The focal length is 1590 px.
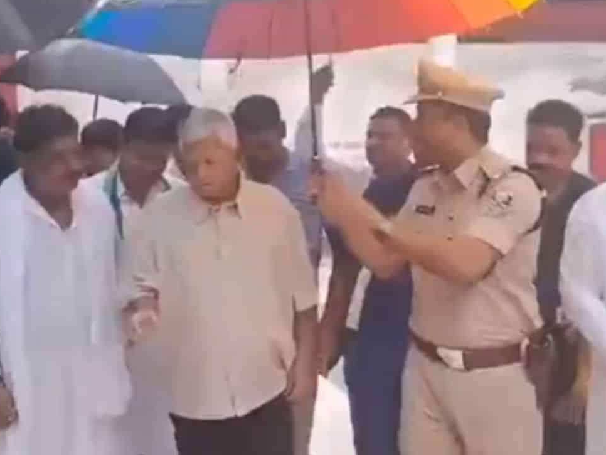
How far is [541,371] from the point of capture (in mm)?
5254

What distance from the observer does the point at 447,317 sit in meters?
5.10

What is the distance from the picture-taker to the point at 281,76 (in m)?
14.2

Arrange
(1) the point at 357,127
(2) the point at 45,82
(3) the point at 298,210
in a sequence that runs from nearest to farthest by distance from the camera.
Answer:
(3) the point at 298,210, (2) the point at 45,82, (1) the point at 357,127

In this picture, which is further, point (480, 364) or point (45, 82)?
point (45, 82)

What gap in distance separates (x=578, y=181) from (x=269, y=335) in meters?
1.49

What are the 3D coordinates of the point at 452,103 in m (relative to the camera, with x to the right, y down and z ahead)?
(0.48, -0.39, 5.06)

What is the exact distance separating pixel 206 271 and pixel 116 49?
7.89 ft

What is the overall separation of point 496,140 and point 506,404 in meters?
9.70

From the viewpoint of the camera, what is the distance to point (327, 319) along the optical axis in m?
5.95

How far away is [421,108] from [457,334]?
73 cm

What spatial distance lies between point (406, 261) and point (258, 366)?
0.59 metres

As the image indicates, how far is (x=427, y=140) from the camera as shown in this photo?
16.8 ft

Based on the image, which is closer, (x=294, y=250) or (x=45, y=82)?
(x=294, y=250)

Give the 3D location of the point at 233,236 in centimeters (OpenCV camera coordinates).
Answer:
(-23, 3, 517)

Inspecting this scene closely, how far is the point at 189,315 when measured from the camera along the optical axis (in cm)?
515

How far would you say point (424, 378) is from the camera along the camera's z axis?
5235 mm

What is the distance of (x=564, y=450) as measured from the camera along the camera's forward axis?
19.2ft

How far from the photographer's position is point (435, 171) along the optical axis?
17.1 feet

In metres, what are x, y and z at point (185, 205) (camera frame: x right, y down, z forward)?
(-0.39, -0.07, 5.22)

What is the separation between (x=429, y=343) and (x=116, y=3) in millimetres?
1487

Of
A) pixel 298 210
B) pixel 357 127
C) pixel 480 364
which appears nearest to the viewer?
pixel 480 364
